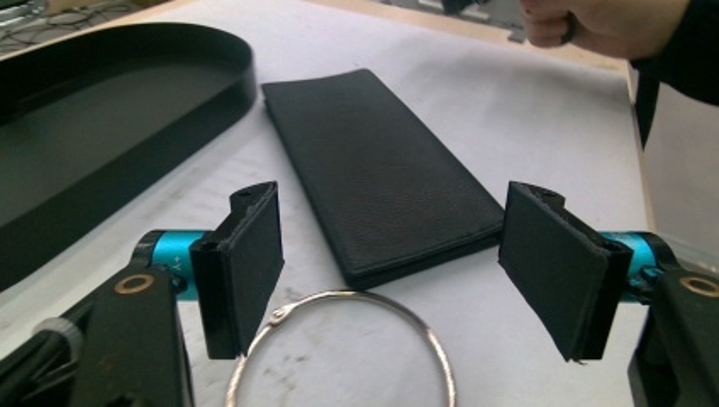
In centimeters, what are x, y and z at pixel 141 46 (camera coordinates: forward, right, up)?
(32.9, -19.7, 14.2)

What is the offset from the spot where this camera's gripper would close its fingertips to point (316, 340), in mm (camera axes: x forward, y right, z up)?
(46, -28, -52)

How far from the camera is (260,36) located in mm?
394

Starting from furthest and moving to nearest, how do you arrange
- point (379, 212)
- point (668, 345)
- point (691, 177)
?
point (691, 177) → point (379, 212) → point (668, 345)

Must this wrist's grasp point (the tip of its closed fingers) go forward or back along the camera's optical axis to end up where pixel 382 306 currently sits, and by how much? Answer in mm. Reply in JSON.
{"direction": "forward", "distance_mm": 59}

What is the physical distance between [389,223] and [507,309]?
71 mm

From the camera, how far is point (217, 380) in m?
0.145

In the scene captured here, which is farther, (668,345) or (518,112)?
(518,112)

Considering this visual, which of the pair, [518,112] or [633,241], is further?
[518,112]

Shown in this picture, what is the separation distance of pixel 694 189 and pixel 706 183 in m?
0.062

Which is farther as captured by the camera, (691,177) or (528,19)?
(691,177)

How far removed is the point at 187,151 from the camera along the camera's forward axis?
0.776ft

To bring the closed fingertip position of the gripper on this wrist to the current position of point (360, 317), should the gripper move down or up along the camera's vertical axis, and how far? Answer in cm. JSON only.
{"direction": "down", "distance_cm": 4.5}

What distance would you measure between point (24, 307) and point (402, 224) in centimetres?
17.7

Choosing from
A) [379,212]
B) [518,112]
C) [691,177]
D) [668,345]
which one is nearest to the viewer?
[668,345]

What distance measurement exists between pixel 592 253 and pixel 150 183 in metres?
0.226

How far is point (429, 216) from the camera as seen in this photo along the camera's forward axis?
0.197m

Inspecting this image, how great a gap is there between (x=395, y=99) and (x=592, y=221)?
15.6 centimetres

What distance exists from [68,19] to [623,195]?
8.906 feet

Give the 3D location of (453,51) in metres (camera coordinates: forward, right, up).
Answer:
(0.392, 0.100, 0.162)

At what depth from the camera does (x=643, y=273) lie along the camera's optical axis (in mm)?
77

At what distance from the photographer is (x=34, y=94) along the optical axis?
278 millimetres

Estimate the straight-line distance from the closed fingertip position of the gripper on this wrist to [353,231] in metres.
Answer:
0.076

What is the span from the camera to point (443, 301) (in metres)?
0.176

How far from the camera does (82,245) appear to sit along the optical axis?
18.8 centimetres

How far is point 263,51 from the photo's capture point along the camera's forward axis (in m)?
0.367

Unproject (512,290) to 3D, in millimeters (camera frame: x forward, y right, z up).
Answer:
(182, 76, -43)
